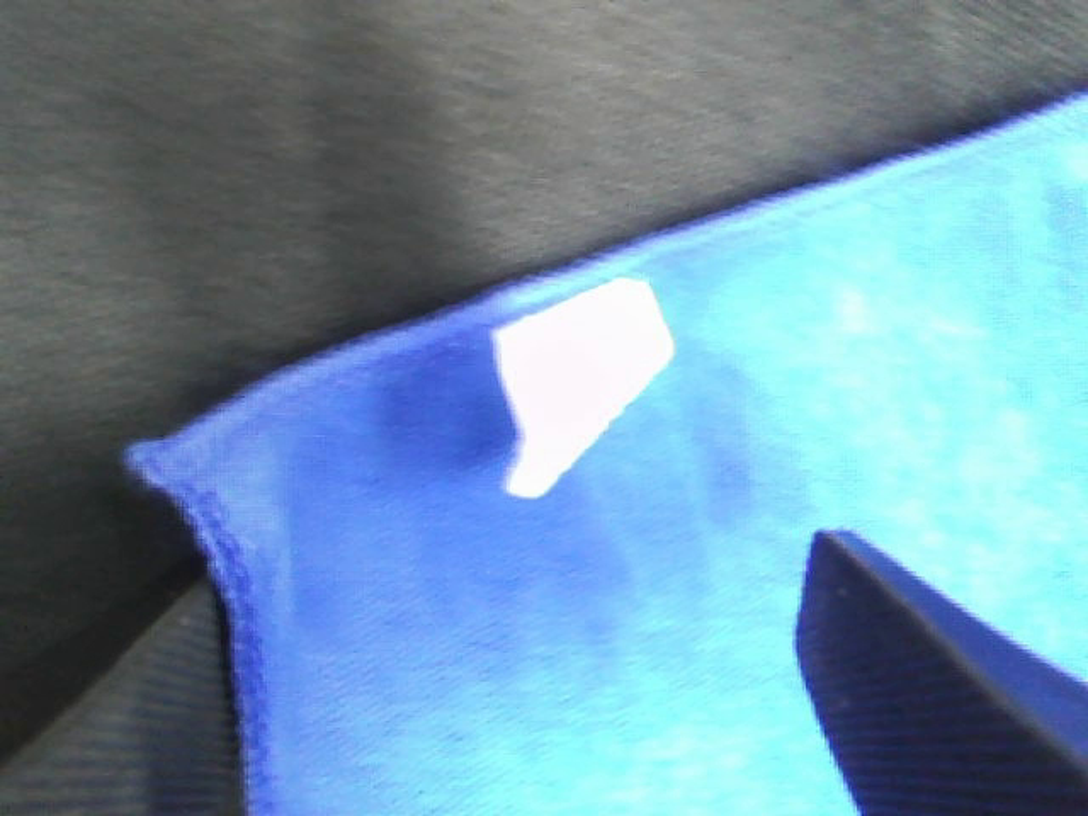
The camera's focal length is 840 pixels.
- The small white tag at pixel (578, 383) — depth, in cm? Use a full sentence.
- The range from the camera to the small white tag at pixel (578, 383) is 13.5 cm.
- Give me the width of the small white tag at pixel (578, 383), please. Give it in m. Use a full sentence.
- The estimated width of the small white tag at pixel (578, 383) is 0.030 m.
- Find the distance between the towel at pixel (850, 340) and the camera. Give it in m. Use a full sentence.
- From the viewpoint of this photo, the towel at pixel (850, 340) is 0.151 m away.
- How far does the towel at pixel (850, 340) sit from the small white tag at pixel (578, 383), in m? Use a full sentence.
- The estimated distance from the towel at pixel (850, 340) to the small white tag at pixel (578, 383) is 0.052 m.
